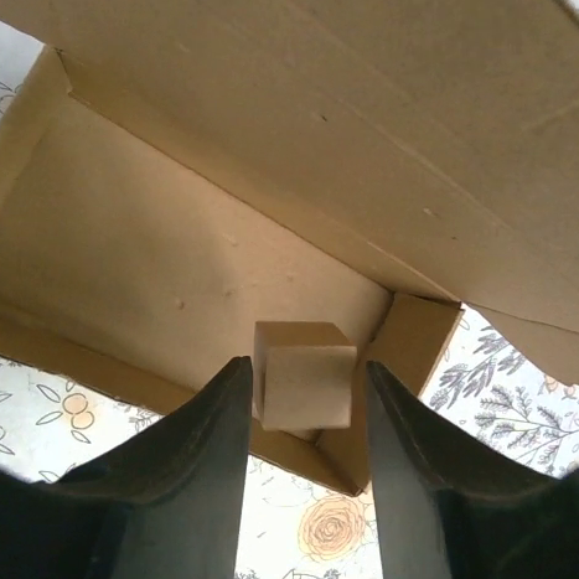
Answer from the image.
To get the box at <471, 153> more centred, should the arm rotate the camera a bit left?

No

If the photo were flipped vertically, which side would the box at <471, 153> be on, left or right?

Right

